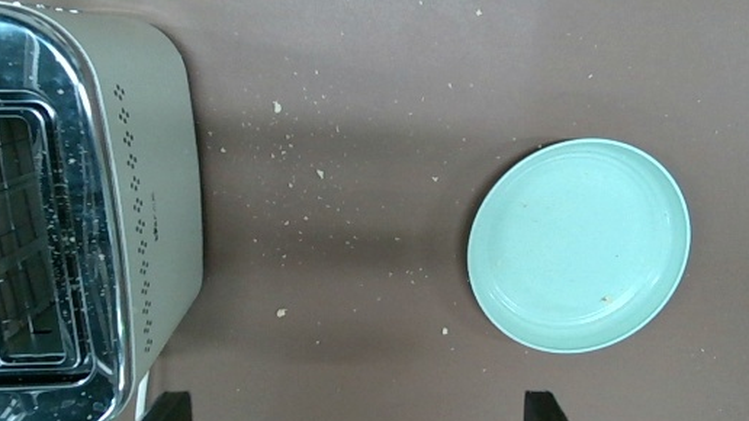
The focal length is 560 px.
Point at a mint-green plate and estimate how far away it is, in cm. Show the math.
Location: (579, 241)
Edges: (497, 326), (660, 164)
Span in pixels = √((660 - 497)² + (326 - 164)²) = 230 px
True span ≈ 20.1 cm
Depth = focal length × true span / span in pixels = 560 × 20.1 / 230 = 48.9 cm
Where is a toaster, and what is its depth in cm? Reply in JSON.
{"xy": [66, 235], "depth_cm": 29.4}
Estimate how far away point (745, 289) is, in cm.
53.8
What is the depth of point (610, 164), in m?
0.49
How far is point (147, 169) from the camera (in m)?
0.34
